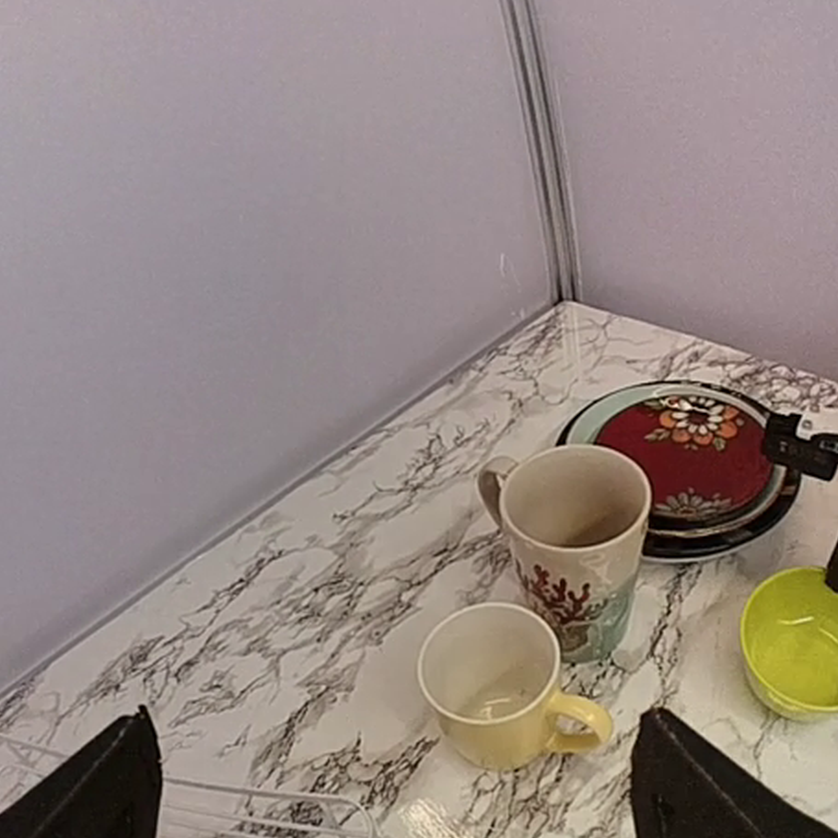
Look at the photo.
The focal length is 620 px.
Scrolling through this picture from its lower end, which of the yellow mug at x=488, y=665 or the beige mug at x=570, y=509 do you come across first? Answer: the yellow mug
Is the pixel column number of the lime-green bowl at x=820, y=647 higher than that of the image's centre column? Answer: yes
